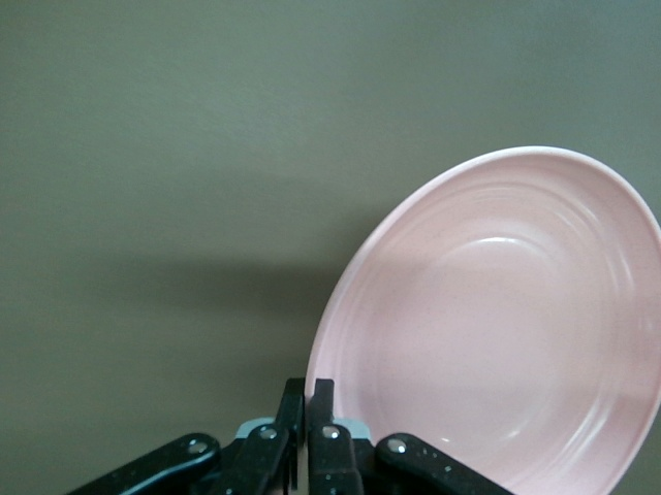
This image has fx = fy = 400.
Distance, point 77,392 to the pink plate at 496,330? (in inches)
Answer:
A straight line from point 77,392 to the pink plate at 496,330 would be 9.9 in long.
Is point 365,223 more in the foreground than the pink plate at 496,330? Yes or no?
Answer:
No.
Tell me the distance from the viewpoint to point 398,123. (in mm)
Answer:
Point 398,123 is at a depth of 265 mm.
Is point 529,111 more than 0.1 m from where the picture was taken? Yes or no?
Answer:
Yes.
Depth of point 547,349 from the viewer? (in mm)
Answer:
In this image, the depth of point 547,349 is roughly 195 mm.
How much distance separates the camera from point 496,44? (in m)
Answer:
The z-distance from the camera to point 496,44 is 0.270 m.
